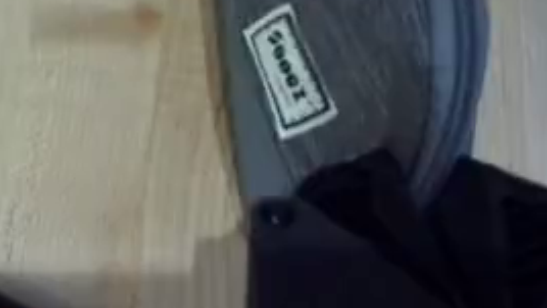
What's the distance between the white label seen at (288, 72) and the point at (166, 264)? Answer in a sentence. From the white label seen at (288, 72) to the point at (166, 264) it is 75 millimeters.
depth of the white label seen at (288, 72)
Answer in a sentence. The camera is separated from the white label seen at (288, 72) by 224 millimeters.
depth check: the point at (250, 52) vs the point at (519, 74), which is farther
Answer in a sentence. Of the two, the point at (250, 52) and the point at (519, 74), the farther is the point at (519, 74).
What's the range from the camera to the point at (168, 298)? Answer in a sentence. The z-distance from the camera to the point at (168, 298) is 240 millimeters.
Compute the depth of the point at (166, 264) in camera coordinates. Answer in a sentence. The point at (166, 264) lies at roughly 242 millimeters from the camera.
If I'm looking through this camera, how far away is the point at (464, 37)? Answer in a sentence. From where the picture was taken, the point at (464, 37) is about 196 millimeters away.
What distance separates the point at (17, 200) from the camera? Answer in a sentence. Seen from the camera, the point at (17, 200) lies at a depth of 239 millimeters.
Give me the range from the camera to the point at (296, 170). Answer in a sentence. As far as I can tell, the point at (296, 170) is 226 millimeters from the camera.
